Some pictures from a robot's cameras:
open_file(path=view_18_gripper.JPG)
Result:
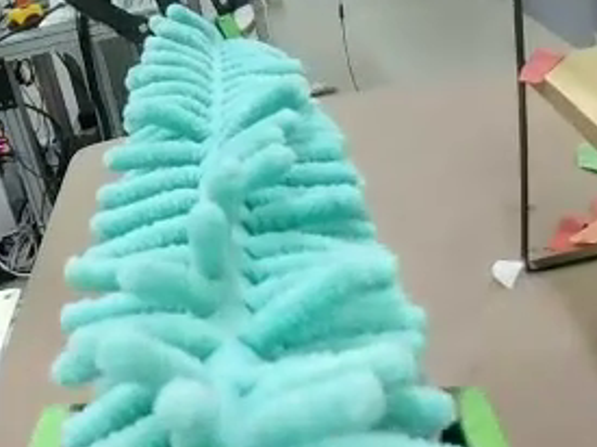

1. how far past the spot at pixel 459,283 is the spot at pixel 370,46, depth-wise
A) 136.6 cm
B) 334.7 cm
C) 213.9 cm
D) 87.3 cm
B
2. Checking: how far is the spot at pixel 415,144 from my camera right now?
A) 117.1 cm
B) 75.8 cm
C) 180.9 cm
B
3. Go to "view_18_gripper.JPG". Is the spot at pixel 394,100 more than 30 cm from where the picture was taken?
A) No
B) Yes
B
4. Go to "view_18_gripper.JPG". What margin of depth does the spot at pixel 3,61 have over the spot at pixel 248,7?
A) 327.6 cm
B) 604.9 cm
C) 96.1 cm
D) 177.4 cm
D
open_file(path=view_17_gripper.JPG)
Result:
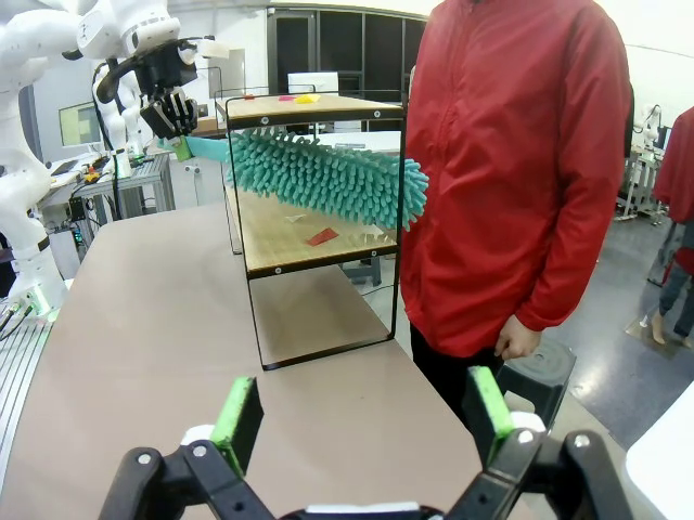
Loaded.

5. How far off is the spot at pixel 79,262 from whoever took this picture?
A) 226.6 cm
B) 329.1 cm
A
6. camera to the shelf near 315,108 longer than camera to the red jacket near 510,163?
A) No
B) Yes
A
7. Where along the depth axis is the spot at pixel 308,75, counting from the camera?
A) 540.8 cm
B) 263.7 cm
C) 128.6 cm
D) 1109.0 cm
A
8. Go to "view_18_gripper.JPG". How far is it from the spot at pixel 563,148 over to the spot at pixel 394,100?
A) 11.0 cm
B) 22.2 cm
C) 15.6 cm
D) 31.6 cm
B
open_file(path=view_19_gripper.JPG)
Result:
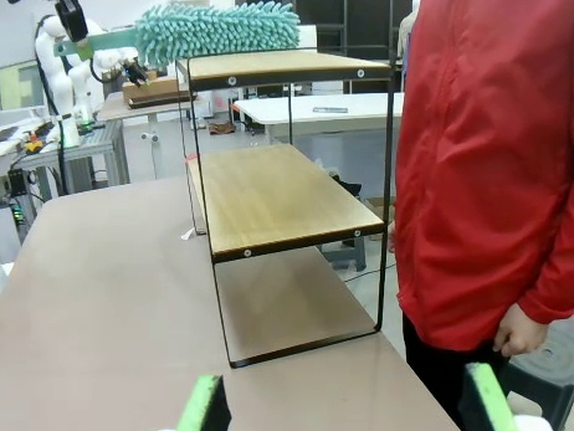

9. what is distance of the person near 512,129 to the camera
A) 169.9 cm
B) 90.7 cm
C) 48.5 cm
C
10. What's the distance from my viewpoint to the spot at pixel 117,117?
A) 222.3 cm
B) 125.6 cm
A
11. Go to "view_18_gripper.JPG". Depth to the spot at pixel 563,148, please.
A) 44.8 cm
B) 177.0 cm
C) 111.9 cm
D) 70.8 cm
D
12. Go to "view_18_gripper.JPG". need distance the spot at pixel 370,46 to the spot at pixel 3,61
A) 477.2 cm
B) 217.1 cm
B
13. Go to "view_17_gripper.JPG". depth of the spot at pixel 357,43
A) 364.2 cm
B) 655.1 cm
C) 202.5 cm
B
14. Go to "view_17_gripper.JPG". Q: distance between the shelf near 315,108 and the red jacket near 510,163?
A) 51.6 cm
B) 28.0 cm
B
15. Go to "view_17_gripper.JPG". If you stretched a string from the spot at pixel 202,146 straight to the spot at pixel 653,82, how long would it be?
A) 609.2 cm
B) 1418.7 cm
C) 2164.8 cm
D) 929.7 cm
A
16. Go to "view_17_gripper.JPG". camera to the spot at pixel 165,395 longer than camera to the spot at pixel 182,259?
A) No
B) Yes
A
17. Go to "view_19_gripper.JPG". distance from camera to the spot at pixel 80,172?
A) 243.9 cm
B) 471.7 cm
A
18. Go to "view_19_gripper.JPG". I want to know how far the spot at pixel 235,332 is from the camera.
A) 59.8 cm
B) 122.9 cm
A
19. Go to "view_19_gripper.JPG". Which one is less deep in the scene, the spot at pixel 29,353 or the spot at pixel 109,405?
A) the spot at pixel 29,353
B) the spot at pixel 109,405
B
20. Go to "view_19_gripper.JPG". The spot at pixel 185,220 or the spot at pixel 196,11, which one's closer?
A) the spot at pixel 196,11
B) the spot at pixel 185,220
A
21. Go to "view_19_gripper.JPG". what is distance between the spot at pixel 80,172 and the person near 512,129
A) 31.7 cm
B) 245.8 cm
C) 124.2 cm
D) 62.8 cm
B
